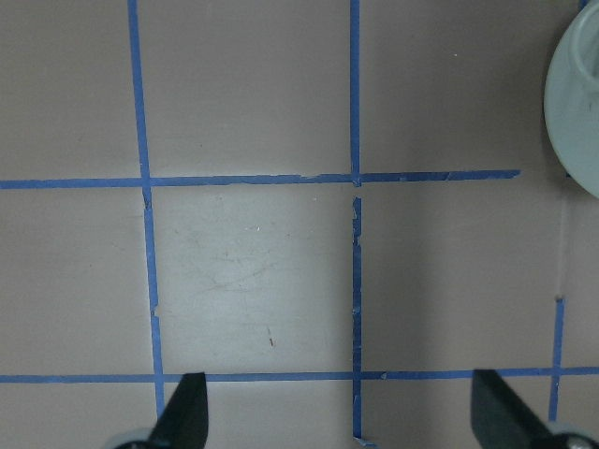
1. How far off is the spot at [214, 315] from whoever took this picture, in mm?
~514 millimetres
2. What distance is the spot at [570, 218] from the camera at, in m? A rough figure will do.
~0.49 metres
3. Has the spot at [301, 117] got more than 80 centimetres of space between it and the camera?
no
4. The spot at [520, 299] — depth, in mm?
~509 millimetres
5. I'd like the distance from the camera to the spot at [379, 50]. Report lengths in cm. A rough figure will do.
~47 centimetres
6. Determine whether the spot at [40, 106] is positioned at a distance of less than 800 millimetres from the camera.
yes
